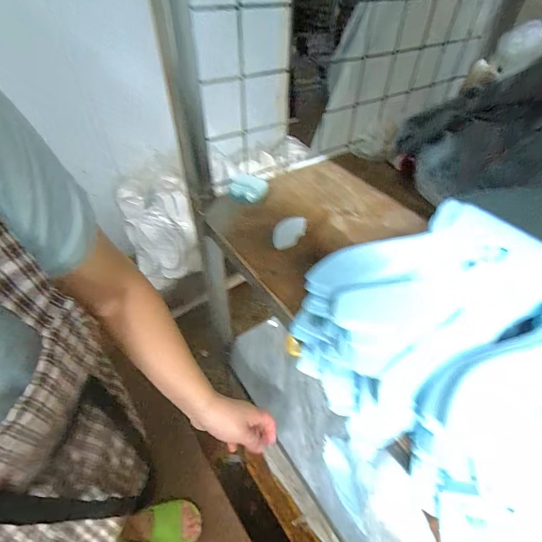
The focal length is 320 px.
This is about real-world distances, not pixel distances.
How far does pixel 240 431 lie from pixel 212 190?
1.114ft

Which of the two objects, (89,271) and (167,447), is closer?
(89,271)

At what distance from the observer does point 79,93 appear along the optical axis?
4.563 ft

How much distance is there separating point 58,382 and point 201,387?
0.745 feet

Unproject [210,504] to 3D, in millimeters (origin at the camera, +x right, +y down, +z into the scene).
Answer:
(-189, 736, 1045)

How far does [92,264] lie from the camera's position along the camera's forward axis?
0.335 metres

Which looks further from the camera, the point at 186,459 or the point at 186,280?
the point at 186,280

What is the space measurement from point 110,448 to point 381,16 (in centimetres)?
77.6

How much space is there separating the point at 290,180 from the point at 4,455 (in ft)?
1.420

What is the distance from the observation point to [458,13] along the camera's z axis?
0.513 metres

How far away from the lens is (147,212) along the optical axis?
1.587 meters

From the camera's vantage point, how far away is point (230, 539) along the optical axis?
3.225ft

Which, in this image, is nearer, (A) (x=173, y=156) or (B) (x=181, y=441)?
(B) (x=181, y=441)

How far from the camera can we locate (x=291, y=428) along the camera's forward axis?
24.11 inches

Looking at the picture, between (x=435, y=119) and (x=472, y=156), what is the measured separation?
109 mm

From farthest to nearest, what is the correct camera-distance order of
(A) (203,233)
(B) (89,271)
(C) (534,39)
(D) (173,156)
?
(D) (173,156) > (C) (534,39) > (A) (203,233) > (B) (89,271)

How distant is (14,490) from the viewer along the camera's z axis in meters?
0.356

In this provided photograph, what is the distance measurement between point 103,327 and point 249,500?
51.47 inches

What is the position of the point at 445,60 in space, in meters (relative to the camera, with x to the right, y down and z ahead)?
(0.324, -0.392, 0.575)

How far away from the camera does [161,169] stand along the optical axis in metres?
1.529

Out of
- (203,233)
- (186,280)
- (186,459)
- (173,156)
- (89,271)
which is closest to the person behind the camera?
(89,271)

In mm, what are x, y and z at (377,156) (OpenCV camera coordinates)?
(177, -190, 521)

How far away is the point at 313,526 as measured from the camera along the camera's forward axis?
2.845ft
